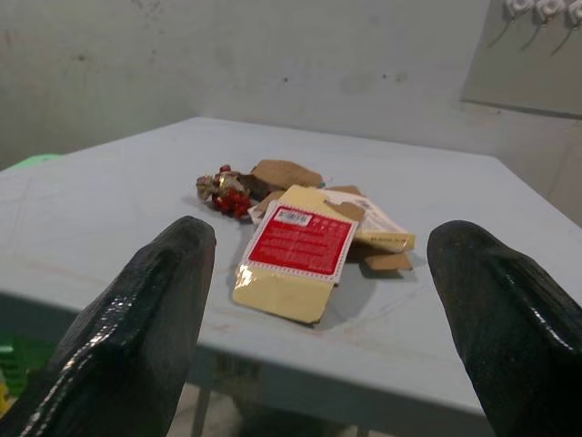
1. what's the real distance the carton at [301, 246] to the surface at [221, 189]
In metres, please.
roughly 0.142 metres
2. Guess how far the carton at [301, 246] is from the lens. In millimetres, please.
roughly 319 millimetres
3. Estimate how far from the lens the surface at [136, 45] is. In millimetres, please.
roughly 951 millimetres
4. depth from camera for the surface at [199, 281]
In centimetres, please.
roughly 8.9 centimetres
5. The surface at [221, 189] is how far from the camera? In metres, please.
roughly 0.416 metres
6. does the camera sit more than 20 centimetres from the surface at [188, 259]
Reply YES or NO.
NO
